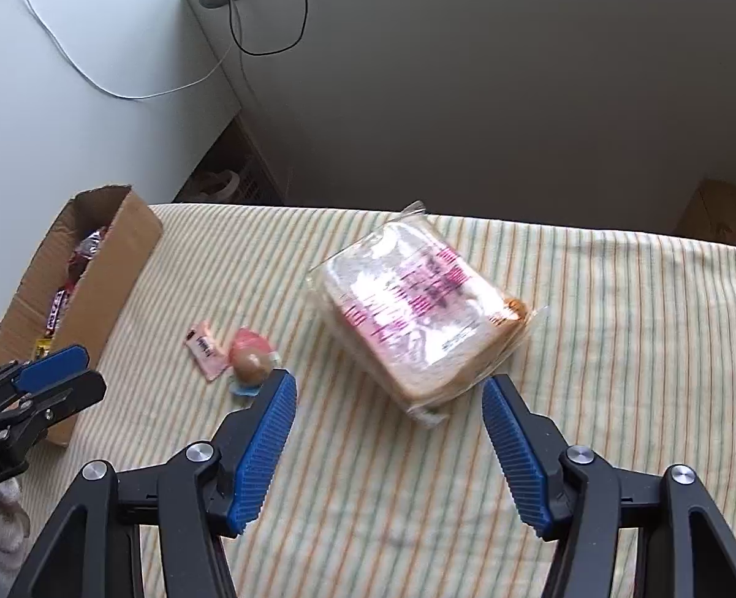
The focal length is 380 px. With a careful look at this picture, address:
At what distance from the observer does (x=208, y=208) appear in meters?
0.34

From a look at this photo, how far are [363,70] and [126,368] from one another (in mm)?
549

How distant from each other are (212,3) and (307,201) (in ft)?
1.74

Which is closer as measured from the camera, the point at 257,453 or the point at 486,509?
the point at 257,453

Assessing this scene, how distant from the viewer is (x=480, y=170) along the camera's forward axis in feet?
2.18

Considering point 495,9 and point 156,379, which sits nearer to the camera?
point 156,379

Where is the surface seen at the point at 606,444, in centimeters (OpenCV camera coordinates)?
(12.8, 8.1, 16.4)

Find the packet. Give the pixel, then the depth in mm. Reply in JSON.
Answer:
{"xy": [207, 351], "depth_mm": 255}

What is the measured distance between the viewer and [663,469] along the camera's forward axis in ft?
0.48

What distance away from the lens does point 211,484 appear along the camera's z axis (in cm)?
7.1

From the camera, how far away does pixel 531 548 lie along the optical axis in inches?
5.90

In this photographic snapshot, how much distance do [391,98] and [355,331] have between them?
524mm

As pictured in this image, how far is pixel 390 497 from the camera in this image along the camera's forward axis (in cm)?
18.4

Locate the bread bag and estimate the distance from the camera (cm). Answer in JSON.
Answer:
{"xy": [419, 306], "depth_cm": 19.2}

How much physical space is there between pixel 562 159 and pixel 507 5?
0.30m

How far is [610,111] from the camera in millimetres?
456

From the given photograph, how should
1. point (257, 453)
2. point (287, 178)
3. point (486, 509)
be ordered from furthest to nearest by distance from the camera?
point (287, 178)
point (486, 509)
point (257, 453)

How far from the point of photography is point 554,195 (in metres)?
0.66

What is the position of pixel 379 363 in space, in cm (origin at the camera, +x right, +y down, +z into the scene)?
(0.6, 3.3, 19.2)
